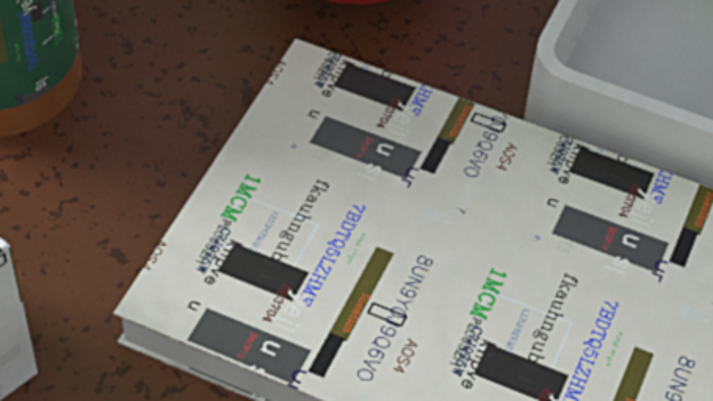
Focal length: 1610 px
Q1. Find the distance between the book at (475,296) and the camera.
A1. 541 millimeters

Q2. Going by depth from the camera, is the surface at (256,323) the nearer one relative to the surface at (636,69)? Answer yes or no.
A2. yes

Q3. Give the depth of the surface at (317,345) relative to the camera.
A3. 527 millimeters

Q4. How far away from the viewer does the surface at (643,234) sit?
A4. 559 millimeters

